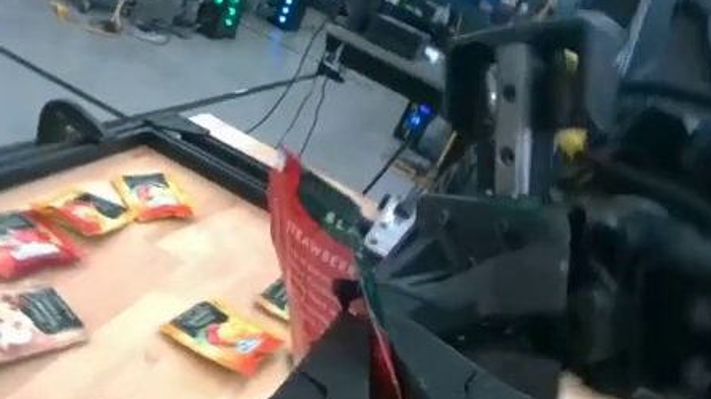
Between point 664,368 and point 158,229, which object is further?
point 158,229

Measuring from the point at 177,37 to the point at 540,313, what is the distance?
15.157ft

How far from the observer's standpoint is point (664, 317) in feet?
0.526

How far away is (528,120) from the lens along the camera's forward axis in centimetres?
16.9

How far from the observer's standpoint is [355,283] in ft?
0.335

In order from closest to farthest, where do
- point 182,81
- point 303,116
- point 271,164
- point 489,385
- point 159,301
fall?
point 489,385 < point 159,301 < point 271,164 < point 182,81 < point 303,116

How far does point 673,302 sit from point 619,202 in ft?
0.120

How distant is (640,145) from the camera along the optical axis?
20.7 centimetres

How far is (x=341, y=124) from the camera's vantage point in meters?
3.958

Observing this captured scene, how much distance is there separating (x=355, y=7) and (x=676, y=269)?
1.008 metres

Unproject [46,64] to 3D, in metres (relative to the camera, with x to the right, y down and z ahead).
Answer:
(-1.702, -0.747, 2.746)

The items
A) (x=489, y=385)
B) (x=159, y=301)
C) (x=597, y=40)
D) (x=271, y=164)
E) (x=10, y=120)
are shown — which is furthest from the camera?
(x=10, y=120)

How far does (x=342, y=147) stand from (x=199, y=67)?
4.171 ft

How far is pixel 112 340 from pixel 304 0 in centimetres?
568.0

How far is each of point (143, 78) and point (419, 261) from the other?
11.085 ft

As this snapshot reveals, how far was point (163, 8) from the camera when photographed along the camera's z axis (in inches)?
170.91

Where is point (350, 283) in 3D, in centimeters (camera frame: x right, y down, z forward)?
(-0.1, 1.7, 10.3)

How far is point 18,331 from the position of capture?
29.3 cm

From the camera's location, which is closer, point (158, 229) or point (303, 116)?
point (158, 229)

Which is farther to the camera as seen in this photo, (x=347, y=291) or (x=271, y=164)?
(x=271, y=164)

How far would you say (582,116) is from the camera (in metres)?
0.153

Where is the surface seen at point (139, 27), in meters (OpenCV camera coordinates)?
(-1.725, -1.365, 4.046)

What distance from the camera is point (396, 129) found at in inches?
173.72
